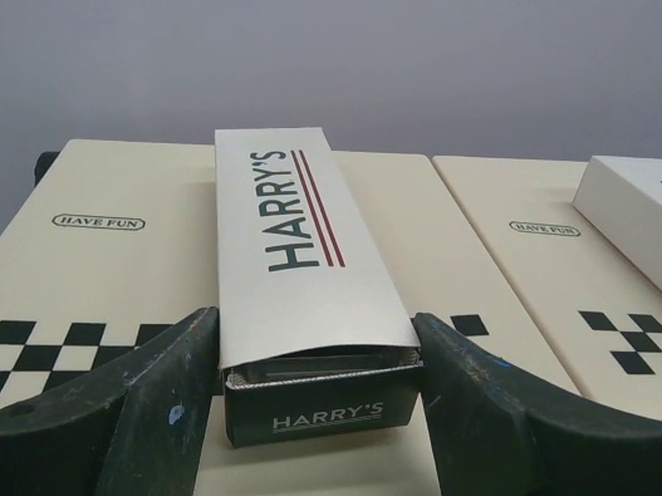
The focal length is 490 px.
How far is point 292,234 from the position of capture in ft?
0.558

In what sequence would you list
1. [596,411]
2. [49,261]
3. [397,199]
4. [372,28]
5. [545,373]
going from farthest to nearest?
[372,28] → [397,199] → [49,261] → [545,373] → [596,411]

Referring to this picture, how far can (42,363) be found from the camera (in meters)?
0.159

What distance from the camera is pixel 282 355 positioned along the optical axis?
0.125 metres

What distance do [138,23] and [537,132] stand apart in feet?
0.989

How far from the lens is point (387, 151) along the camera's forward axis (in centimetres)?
37.6

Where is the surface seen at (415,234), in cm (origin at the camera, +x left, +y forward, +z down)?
(-4.3, 25.2, -0.7)

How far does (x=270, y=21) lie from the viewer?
1.012 feet

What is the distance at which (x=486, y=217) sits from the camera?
27.3 centimetres

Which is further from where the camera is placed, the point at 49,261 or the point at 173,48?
the point at 173,48

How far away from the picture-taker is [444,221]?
26.5cm

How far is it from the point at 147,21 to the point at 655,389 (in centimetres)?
31.5

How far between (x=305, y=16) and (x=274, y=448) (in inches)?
10.48

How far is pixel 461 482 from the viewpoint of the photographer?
10.2 centimetres

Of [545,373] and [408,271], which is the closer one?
[545,373]

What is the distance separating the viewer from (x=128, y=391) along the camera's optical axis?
8.3 cm

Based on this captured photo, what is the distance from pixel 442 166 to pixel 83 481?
0.953ft

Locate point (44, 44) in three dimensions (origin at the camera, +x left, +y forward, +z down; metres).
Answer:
(0.168, 0.287, -0.120)

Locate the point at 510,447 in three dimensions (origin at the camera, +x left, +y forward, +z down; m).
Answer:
(-0.028, 0.076, 0.031)

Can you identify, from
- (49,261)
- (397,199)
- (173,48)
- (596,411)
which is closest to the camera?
(596,411)

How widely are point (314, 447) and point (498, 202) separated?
199 millimetres

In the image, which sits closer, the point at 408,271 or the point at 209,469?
the point at 209,469

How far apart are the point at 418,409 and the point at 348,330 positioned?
0.048 metres
